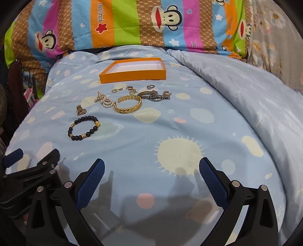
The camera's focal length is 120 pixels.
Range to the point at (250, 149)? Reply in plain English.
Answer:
Somewhere near 0.144 metres.
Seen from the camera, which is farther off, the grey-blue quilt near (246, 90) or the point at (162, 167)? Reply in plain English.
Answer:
The grey-blue quilt near (246, 90) is the farther one.
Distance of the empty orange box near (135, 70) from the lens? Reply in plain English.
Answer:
Depth: 0.312 metres.
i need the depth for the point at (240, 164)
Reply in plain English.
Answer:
Roughly 0.129 metres.
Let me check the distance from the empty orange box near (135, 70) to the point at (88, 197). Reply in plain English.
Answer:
0.327 metres
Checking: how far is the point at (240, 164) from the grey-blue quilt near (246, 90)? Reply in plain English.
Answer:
Looks like 0.242 metres.
